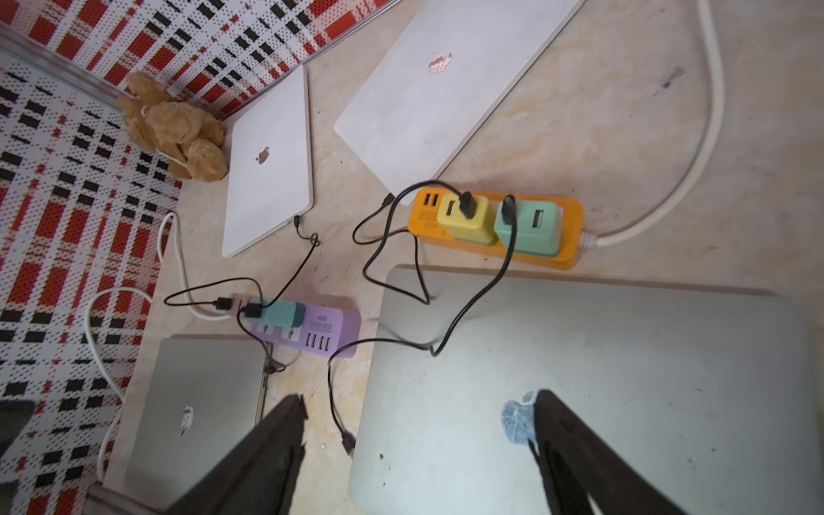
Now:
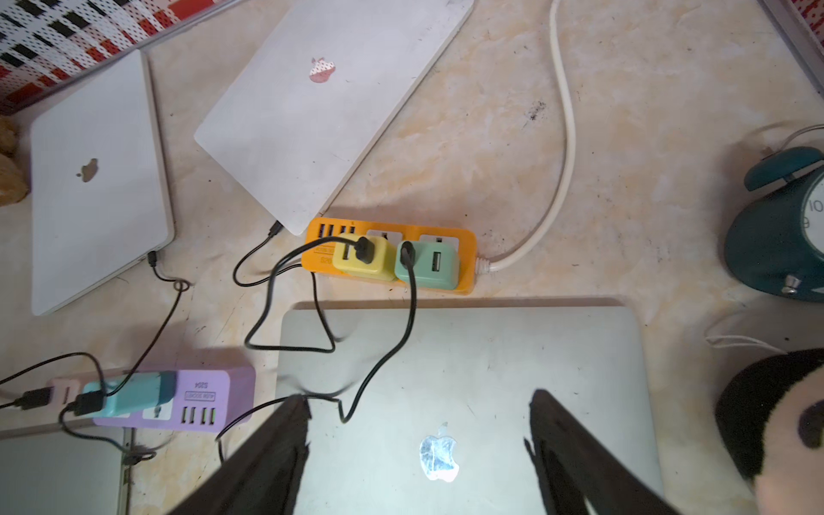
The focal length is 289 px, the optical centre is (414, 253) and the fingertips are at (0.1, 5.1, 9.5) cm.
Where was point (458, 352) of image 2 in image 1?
[553, 324]
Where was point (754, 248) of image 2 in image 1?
out of view
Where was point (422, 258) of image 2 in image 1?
[523, 215]
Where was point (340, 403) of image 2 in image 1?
[430, 351]
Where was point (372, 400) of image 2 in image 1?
[457, 354]
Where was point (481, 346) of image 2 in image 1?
[581, 321]
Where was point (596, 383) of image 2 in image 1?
[732, 382]
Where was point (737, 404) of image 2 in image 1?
out of view
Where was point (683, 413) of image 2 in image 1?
out of view
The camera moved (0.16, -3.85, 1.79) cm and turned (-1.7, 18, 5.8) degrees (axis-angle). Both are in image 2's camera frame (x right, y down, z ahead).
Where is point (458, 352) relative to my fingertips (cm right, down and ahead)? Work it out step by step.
Same point in image 1: (553, 324)
Lens distortion: small
With the camera's turn undone = (553, 324) rotated by (1.7, -18, -5.8) degrees = (458, 300)
Disparity in y = 300 - 352 = -52 px
Pixels from centre = 300 - 253 = 47 px
Depth = (focal length * move down - pixels from centre * move ahead) / disparity = (289 * (-3.85) - 47 * 1.79) / (-52) = (-1112.65 - 84.13) / (-52) = -1196.78 / (-52) = 23.0 cm
Right of the camera ~ 3.5 cm
Down from the camera ~ 7.4 cm
From the fingertips = (right, down, depth) - fingertips = (3.5, 7.4, 23.0) - (0.1, 5.1, 9.5) = (3.4, 2.3, 13.5) cm
Between the fingers? no
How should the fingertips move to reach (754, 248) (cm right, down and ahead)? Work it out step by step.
Same point in image 1: out of view, so can't triangulate
Estimated depth ~ 19.6 cm
Right of the camera = (x - centre x) * depth / focal length = (754 - 414) * 19.6 / 289 = 23.1 cm
Down from the camera = (y - centre y) * depth / focal length = (248 - 253) * 19.6 / 289 = -0.3 cm
From the fingertips = (right, down, depth) - fingertips = (23.1, -0.3, 19.6) - (0.1, 5.1, 9.5) = (23.0, -5.4, 10.1) cm
Between the fingers? no
